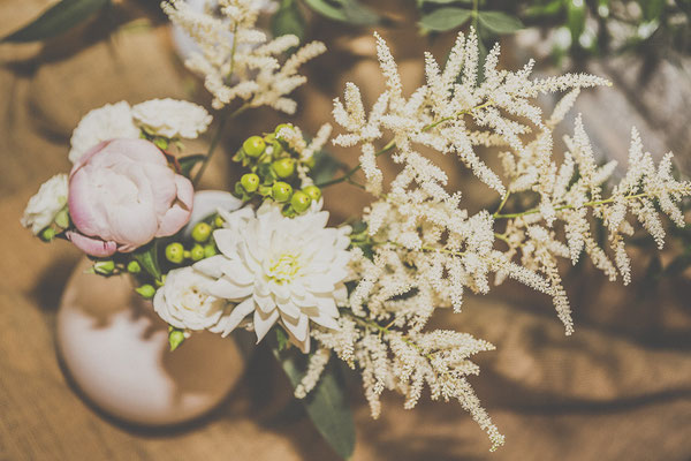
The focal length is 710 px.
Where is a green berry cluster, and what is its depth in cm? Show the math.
Position in the image: (274, 173)
Edge pixels: (245, 140), (306, 210)
Apparent size = sqrt((306 - 245)**2 + (210 - 140)**2) = 93 px
True size ~ 5.6 cm
Distance = focal length * true size / apparent size = 710 * 5.6 / 93 = 42.8 cm
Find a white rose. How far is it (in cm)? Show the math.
Position in the image: (172, 118)
Edge pixels: (133, 113), (210, 122)
Apparent size = sqrt((210 - 133)**2 + (122 - 113)**2) = 78 px
True size ~ 4.7 cm
Distance = focal length * true size / apparent size = 710 * 4.7 / 78 = 42.8 cm
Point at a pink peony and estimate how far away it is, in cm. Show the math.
Position in the image: (126, 197)
Edge pixels: (70, 216), (185, 178)
Apparent size = sqrt((185 - 70)**2 + (216 - 178)**2) = 121 px
True size ~ 6.8 cm
Distance = focal length * true size / apparent size = 710 * 6.8 / 121 = 39.9 cm
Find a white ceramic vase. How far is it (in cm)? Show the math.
Position in the image: (139, 348)
Edge pixels: (68, 281), (211, 408)
Apparent size = sqrt((211 - 68)**2 + (408 - 281)**2) = 191 px
True size ~ 14.0 cm
Distance = focal length * true size / apparent size = 710 * 14.0 / 191 = 52.0 cm
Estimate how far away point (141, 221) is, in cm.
39.5
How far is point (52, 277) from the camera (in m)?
0.626
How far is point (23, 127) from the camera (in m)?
0.645
